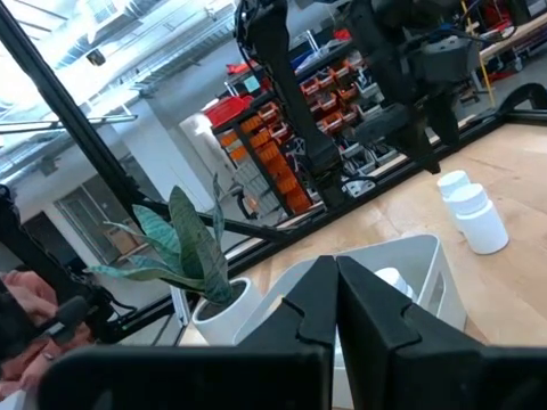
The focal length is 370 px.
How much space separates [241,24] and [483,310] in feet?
1.751

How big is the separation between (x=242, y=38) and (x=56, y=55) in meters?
3.848

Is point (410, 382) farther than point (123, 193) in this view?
No

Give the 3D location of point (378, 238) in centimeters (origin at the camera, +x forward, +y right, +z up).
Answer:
(57.3, 16.7, -5.3)

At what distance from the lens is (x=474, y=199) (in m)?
0.371

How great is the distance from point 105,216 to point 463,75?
15.407 feet

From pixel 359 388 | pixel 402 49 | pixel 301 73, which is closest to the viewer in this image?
pixel 359 388

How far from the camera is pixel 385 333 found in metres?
0.062

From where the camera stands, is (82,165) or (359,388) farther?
(82,165)

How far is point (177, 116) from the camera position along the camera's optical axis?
4750mm

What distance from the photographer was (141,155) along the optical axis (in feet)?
15.809

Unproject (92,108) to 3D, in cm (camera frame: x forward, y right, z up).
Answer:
(474.6, -225.2, 120.6)

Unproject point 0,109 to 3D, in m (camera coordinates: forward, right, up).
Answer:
(3.950, -2.803, 0.980)

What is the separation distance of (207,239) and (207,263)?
0.031m

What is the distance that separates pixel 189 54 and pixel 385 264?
4759 millimetres

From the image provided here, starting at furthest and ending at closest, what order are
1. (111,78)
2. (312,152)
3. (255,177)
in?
(111,78) → (255,177) → (312,152)

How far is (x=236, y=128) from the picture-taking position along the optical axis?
267.1 cm

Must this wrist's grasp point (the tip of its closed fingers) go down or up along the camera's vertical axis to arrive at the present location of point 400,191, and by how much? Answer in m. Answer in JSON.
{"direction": "up", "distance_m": 0.044}

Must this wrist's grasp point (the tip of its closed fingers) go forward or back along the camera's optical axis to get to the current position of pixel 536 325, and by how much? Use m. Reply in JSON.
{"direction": "forward", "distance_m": 0.171}

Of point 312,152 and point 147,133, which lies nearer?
point 312,152

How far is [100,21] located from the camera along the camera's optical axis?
358.9cm

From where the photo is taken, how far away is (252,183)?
3021 mm

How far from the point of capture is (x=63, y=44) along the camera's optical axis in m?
3.642

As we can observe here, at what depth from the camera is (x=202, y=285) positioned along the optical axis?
47.2 centimetres

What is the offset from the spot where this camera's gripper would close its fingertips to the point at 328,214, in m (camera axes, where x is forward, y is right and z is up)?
(0.653, 0.098, -0.001)

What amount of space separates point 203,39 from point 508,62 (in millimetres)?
3381

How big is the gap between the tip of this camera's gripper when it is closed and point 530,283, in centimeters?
30.8
